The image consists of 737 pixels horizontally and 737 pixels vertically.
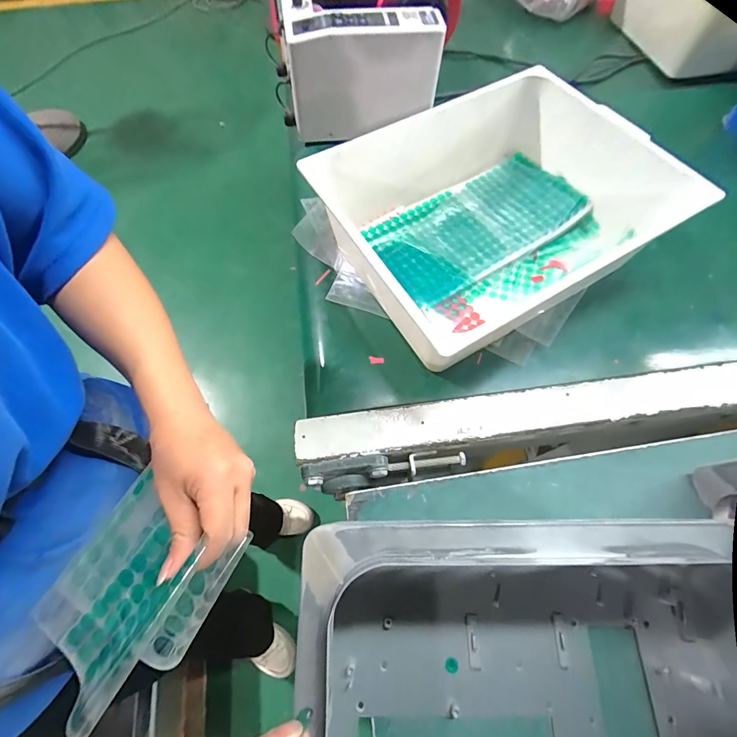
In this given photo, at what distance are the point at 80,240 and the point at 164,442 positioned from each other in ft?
0.546

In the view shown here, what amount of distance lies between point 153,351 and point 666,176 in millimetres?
576

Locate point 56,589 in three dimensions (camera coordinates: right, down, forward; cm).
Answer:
(-21.4, 15.2, 25.8)

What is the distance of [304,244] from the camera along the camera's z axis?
491 mm

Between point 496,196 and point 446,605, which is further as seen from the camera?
point 496,196

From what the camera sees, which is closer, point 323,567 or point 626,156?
point 323,567

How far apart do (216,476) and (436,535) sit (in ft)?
0.523

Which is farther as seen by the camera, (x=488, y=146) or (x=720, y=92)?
(x=720, y=92)

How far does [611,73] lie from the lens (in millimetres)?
698

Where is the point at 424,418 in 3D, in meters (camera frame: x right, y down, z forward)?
(0.061, 0.055, 0.404)

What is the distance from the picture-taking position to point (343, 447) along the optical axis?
393 mm

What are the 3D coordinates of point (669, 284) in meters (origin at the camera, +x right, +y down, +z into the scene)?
(0.396, -0.111, 0.483)

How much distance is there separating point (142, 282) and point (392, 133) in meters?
0.325

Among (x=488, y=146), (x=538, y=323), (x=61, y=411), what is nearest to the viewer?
(x=61, y=411)

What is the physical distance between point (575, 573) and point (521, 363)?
0.216m

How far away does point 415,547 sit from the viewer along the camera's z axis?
0.270 m

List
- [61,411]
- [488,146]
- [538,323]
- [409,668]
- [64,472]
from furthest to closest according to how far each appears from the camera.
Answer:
[488,146], [538,323], [409,668], [64,472], [61,411]

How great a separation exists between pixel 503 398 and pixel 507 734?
11.51 inches

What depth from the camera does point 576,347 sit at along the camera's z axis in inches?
17.22

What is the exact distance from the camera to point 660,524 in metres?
0.273

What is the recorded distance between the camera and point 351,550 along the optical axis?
26.9 cm

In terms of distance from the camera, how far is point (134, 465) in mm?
343

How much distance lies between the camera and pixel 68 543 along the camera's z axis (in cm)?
28.5
